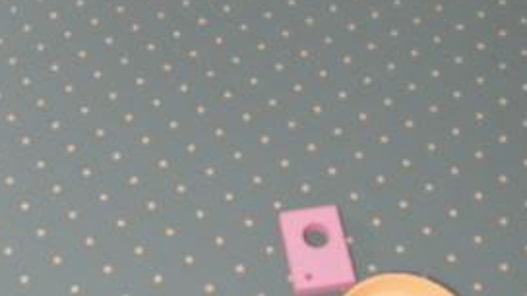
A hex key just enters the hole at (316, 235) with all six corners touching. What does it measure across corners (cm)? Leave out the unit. 2.2
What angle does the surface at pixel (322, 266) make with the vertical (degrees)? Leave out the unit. 89
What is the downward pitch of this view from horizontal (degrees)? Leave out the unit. 58
